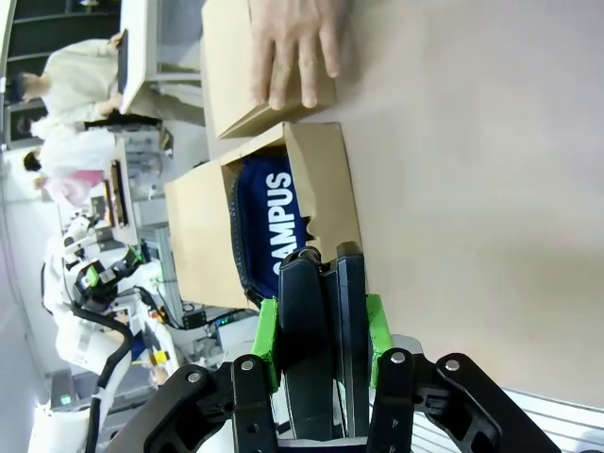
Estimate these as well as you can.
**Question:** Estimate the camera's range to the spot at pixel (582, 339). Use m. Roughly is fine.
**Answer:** 0.22 metres.

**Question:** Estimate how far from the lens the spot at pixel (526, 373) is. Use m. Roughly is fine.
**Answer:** 0.27 metres.

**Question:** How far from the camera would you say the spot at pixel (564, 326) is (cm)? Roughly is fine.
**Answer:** 24 centimetres.

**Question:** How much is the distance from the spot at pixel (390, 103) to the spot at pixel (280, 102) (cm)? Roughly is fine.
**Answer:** 12 centimetres.

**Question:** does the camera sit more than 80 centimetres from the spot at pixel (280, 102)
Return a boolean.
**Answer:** False

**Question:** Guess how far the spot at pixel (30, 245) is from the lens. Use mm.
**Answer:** 4257 millimetres.

